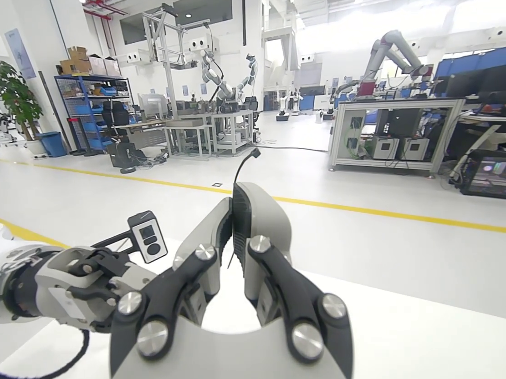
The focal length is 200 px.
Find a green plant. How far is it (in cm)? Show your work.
Position in the image: (12, 88)
Endpoints: (5, 105), (29, 89)
Span in the image = √((29 − 5)² + (105 − 89)²) = 29 px
Actual span ≈ 55.8 cm
Depth = focal length × actual span / span in the image = 200 × 55.8 / 29 = 384.8 cm
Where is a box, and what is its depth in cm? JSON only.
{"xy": [98, 63], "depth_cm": 425.5}
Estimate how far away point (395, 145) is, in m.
2.610
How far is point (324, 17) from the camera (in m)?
5.387
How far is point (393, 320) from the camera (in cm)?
38.7
